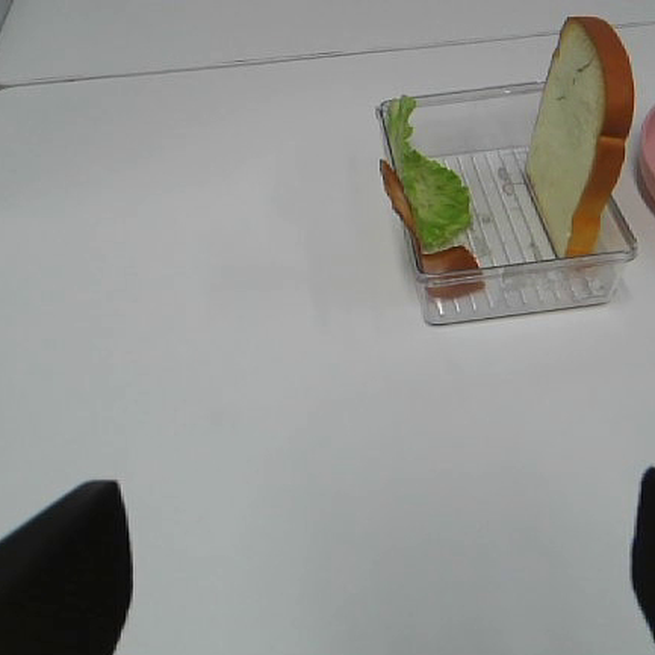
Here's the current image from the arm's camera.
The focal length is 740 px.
[request] If the photo were rotated 360 degrees, which side would the lettuce at pixel (437,195) end up on, right or left?
[reply] right
[request] If a cursor that belongs on the lettuce at pixel (437,195) sat on the bread slice at pixel (577,155) instead, which way would it be off, left or right?
[reply] right
